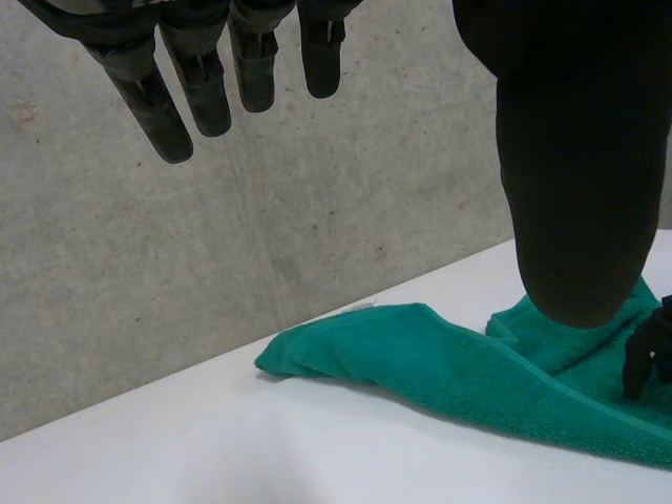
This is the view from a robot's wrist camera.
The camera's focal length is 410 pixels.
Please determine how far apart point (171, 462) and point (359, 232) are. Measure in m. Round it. 0.46 m
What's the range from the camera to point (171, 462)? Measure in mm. 434 mm
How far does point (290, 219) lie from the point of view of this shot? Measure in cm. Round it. 69 cm
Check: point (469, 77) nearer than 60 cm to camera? no
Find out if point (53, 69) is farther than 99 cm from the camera no
